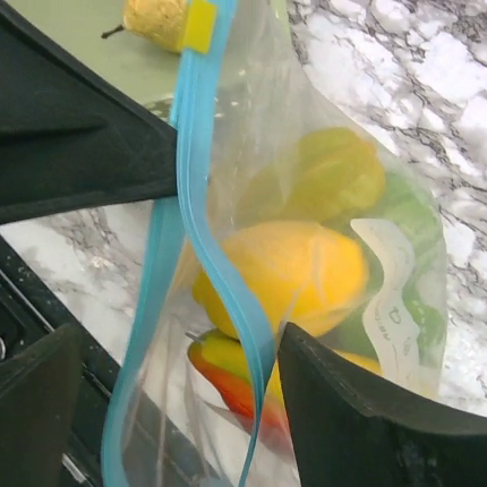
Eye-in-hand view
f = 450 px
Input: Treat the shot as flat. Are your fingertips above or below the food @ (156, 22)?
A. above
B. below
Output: B
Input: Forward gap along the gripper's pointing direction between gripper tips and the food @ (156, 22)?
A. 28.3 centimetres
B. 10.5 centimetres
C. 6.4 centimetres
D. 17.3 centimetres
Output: A
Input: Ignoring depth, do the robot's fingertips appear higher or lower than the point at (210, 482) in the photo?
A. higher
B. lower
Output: A
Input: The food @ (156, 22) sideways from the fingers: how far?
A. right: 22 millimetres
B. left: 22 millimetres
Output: B
